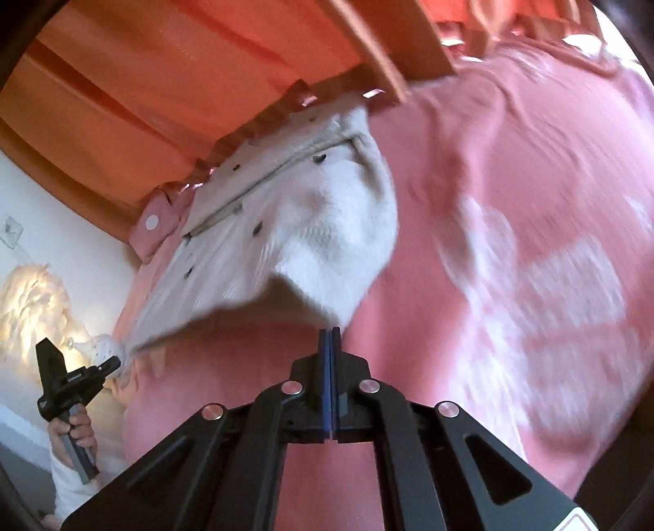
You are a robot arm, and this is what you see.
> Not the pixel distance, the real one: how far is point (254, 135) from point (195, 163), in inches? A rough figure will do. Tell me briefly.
As the crow flies, point (254, 135) to point (195, 163) is 8 inches.
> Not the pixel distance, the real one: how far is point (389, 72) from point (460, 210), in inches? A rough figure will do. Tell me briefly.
As the crow flies, point (389, 72) to point (460, 210) is 13 inches.
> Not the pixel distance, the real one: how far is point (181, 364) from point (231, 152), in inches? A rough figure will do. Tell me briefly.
As the crow flies, point (181, 364) to point (231, 152) is 22 inches.
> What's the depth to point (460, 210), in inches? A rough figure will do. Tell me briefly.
The image puts point (460, 210) at a depth of 9 inches.
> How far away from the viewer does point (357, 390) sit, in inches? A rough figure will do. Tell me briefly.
By my estimate, point (357, 390) is 3 inches from the camera.
